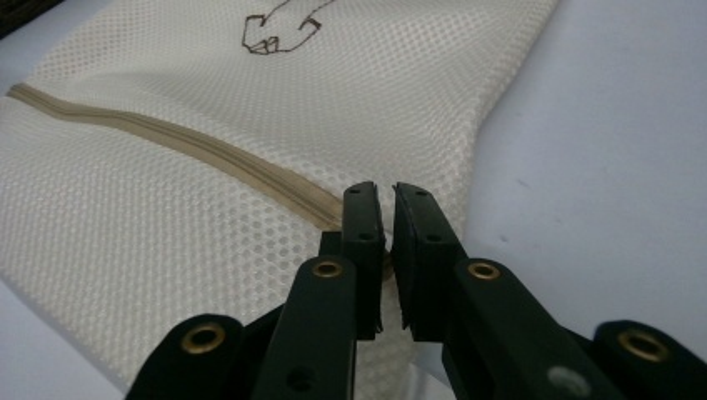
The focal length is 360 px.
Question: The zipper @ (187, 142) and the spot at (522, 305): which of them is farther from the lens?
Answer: the zipper @ (187, 142)

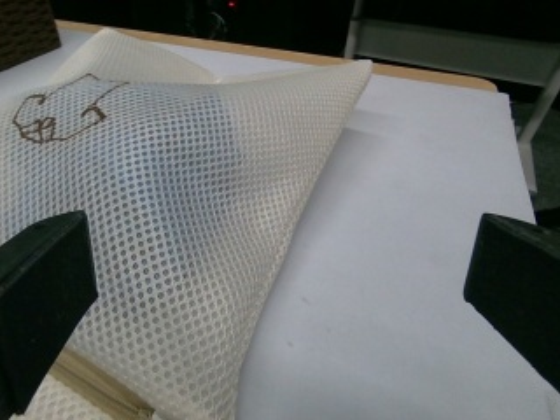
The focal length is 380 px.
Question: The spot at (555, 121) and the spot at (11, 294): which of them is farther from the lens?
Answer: the spot at (555, 121)

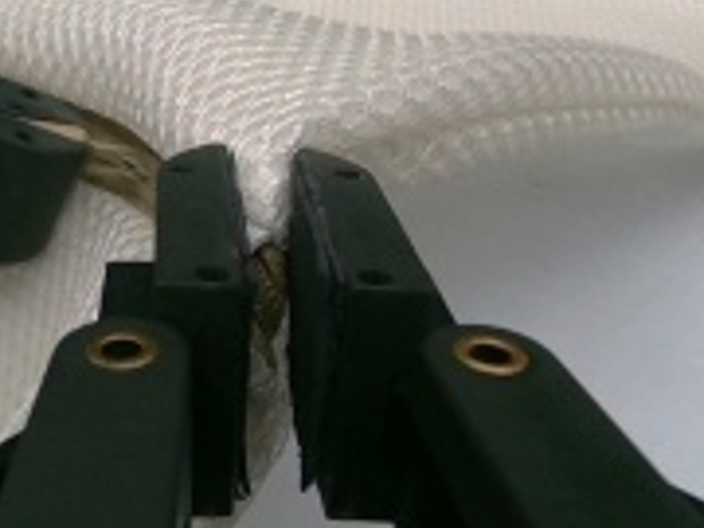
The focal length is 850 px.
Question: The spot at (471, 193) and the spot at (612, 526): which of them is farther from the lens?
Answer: the spot at (471, 193)

